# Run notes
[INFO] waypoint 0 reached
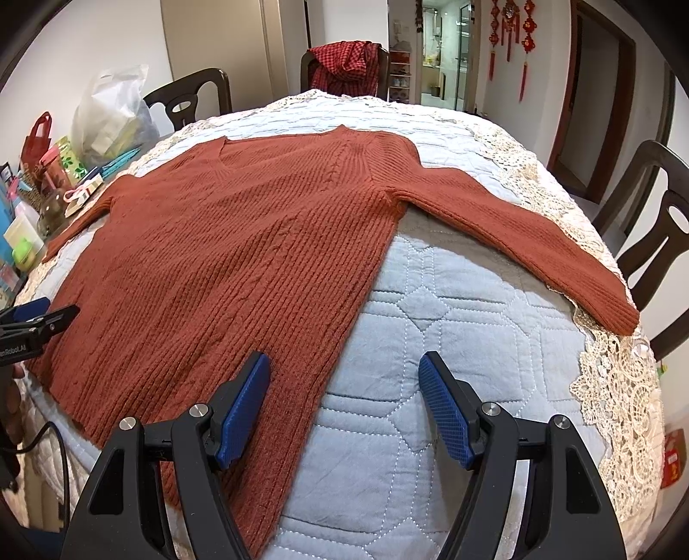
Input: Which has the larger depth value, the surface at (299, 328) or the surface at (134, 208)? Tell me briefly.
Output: The farther one is the surface at (134, 208).
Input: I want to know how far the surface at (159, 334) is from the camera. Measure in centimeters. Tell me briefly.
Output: Looks like 12cm.
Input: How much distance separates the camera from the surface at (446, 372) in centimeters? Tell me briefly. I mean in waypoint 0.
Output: 9cm.
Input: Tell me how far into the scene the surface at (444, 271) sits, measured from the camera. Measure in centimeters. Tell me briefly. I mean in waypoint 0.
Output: That's 15cm.
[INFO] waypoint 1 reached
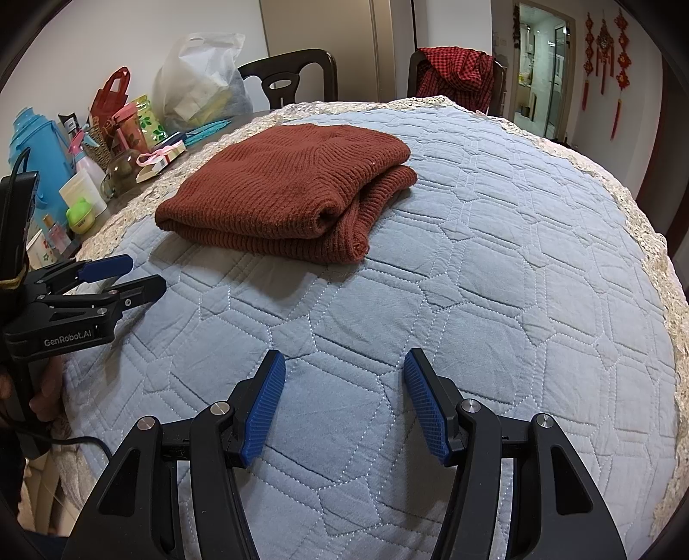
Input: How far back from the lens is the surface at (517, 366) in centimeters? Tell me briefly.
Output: Roughly 11cm.
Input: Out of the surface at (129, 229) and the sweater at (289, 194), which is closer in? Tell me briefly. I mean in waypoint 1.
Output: Going with the sweater at (289, 194).
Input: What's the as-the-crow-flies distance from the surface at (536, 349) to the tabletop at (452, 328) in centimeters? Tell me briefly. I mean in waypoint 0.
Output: Around 5cm, point to point.
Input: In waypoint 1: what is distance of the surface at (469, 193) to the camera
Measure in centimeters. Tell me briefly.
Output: That's 21cm.
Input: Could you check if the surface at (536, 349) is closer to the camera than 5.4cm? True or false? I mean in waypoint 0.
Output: False.
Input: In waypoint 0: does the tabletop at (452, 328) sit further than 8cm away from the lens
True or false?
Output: True.
